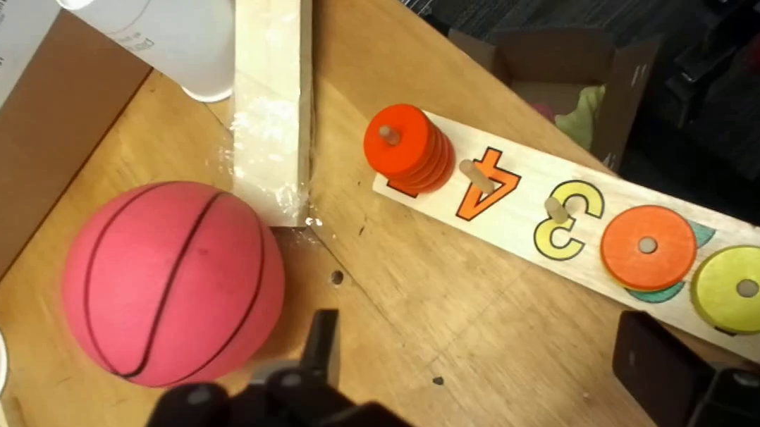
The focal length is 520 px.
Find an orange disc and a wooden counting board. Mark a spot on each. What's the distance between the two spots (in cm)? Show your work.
Orange disc: pixel (648, 247), depth ≈ 22.0 cm
Wooden counting board: pixel (729, 280), depth ≈ 21.5 cm
Gap across the image ≈ 3.4 cm
Depth gap = 22.0 - 21.5 = 0.5 cm
Distance = √(gap across the image² + depth gap²) = √(3.4² + 0.5²) = 3.4 cm
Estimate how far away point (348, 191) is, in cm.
32.8
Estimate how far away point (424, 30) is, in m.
0.315
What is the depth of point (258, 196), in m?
0.337
